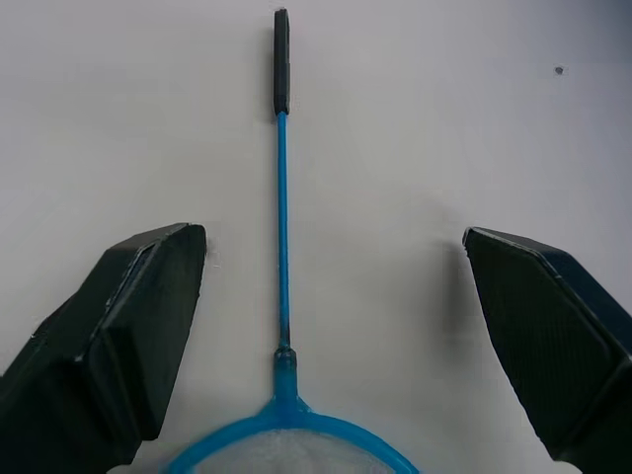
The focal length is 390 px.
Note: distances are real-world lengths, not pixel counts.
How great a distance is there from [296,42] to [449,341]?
9.8 centimetres

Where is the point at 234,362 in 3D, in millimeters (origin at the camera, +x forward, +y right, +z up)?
(91, -19, -30)

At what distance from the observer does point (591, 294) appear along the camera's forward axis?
0.062 m

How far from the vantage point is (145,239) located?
0.243ft

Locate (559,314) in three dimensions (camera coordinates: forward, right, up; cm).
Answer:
(6.4, 4.1, -1.4)

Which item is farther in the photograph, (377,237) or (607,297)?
(377,237)

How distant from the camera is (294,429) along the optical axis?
0.086m

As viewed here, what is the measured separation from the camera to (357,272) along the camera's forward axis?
0.335 ft

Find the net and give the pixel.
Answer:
(281, 226)

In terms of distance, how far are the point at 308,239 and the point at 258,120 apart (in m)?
0.038

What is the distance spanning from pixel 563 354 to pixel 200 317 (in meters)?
0.076

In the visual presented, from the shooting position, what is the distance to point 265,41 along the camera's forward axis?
0.390 feet

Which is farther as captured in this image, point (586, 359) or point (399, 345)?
point (399, 345)

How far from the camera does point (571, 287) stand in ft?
0.208

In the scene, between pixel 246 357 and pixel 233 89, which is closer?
pixel 246 357

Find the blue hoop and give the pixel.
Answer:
(287, 450)

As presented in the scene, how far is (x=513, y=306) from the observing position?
7.8cm

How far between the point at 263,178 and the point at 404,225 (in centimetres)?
4.1

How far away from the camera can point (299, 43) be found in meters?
0.120
